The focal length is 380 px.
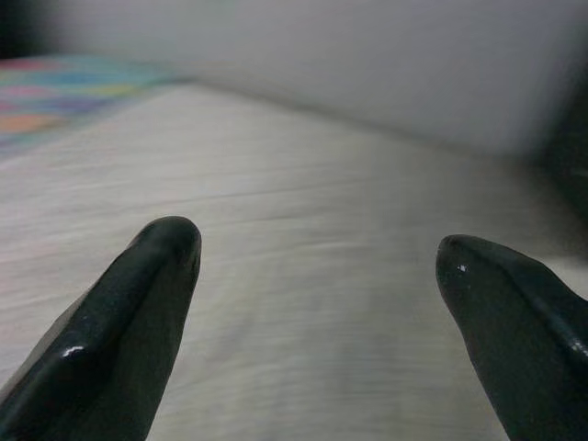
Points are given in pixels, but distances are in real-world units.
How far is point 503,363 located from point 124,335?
7.0cm

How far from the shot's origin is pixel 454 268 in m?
0.095

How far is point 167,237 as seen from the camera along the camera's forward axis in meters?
0.086

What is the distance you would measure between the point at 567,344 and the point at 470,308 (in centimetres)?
2.8

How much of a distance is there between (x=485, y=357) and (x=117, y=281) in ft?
0.251

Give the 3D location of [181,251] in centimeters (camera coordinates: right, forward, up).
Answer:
(-2.7, 8.7, -0.7)

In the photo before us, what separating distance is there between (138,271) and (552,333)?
7.3cm

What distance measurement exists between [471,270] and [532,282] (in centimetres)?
1.6

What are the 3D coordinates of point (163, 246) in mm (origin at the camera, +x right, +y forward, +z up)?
(-29, 81, -6)

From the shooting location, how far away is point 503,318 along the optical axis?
0.073 metres

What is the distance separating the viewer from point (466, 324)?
8.9cm

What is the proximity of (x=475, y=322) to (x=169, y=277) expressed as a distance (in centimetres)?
6.8

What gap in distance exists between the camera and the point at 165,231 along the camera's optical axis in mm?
89

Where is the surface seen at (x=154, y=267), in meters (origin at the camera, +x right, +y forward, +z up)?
(-0.028, 0.073, -0.009)

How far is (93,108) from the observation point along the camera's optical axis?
1031 millimetres

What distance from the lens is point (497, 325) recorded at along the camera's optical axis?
76 millimetres

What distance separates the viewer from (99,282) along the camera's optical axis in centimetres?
6.8

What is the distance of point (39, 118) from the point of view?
955mm
